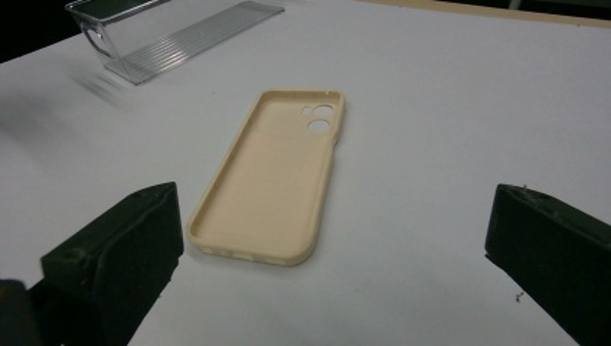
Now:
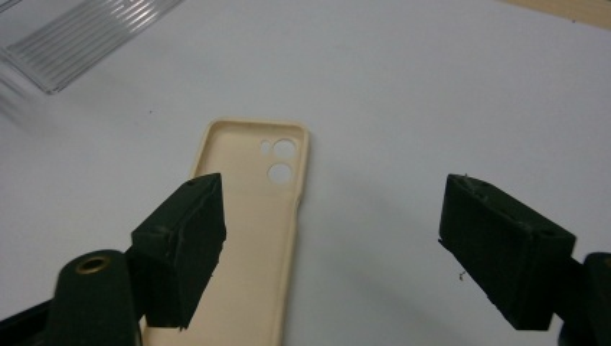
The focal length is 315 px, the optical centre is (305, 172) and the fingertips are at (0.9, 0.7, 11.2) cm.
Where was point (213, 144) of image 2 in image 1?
[263, 110]
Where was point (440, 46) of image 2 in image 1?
[461, 47]
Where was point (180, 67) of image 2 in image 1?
[241, 65]
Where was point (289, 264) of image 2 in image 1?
[325, 183]
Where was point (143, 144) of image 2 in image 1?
[205, 112]
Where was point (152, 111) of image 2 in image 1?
[214, 93]
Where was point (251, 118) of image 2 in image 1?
[296, 89]
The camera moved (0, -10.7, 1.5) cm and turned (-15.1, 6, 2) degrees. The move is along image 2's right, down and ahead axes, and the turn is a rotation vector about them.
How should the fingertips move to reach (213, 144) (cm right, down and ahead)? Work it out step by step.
Match in image 1: (263, 110)
Lens distortion: small
Corrected for the turn = (263, 110) rotated by (15.1, -6, -2) degrees = (219, 17)
Disparity in y = 17 - 144 = -127 px
Pixels from centre = 17 - 172 = -155 px
Depth = (focal length · move down - pixels from centre · move ahead) / disparity = (315 · (-10.7) - (-155) · 1.5) / (-127) = (-3370.5 - (-232.5)) / (-127) = -3138 / (-127) = 24.7 cm
Right of the camera = (x - centre x) · depth / focal length = (213 - 305) · 24.7 / 315 = -7.2 cm
Down from the camera = (y - centre y) · depth / focal length = (144 - 172) · 24.7 / 315 = -2.2 cm
From the fingertips = (right, down, depth) - fingertips = (-7.2, -2.2, 24.7) - (0.9, 0.7, 11.2) = (-8.1, -2.9, 13.5) cm
Would the fingertips close on that exact spot? no
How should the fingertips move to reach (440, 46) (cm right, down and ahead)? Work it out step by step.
Match in image 1: (461, 47)
Lens distortion: small
Corrected for the turn = (461, 47) rotated by (15.1, -6, -2) degrees = (436, -59)
Disparity in y = -59 - 46 = -105 px
Pixels from centre = -59 - 172 = -231 px
Depth = (focal length · move down - pixels from centre · move ahead) / disparity = (315 · (-10.7) - (-231) · 1.5) / (-105) = (-3370.5 - (-346.5)) / (-105) = -3024 / (-105) = 28.8 cm
Right of the camera ≈ 12.5 cm
Down from the camera ≈ -11.6 cm
From the fingertips = (right, down, depth) - fingertips = (12.5, -11.6, 28.8) - (0.9, 0.7, 11.2) = (11.6, -12.3, 17.6) cm
Would the fingertips close on that exact spot? no
